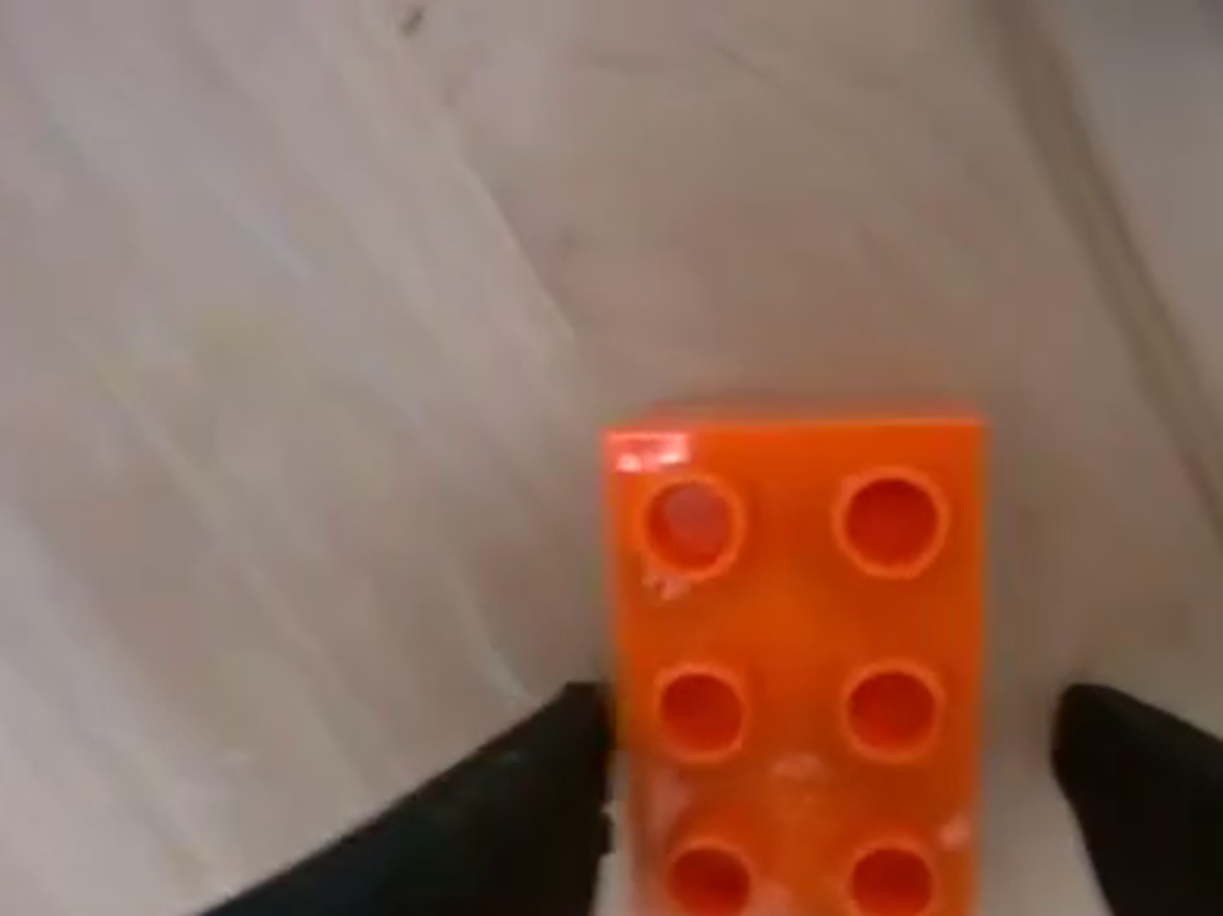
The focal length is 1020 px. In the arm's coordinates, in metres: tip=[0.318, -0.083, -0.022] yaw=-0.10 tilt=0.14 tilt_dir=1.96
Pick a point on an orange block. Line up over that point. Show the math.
Orange block: at (792, 526)
Spot straight below the gripper: (844, 750)
Gap right in the picture ≈ -0.005 m
Gap up in the picture ≈ 0.029 m
Picture right, in the arm's axes = (cos(yaw), sin(yaw)) = (cos(-0.10), sin(-0.10)) = (0.995, -0.100)
Picture up, in the arm's axes = (-sin(yaw), cos(yaw)) = (0.100, 0.995)
Move = gap right × picture right + gap up × picture up = -0.005 × (0.995, -0.100) + 0.029 × (0.100, 0.995) = (-0.002, 0.029) m
Target = tip + move = (0.318, -0.083) + (-0.002, 0.029) = (0.316, -0.054) m
Distance to move = √((-0.002)² + 0.029²) = 0.029 m
Already lined up (within 0.02 m)? 0.029 ≥ 0.02, so no
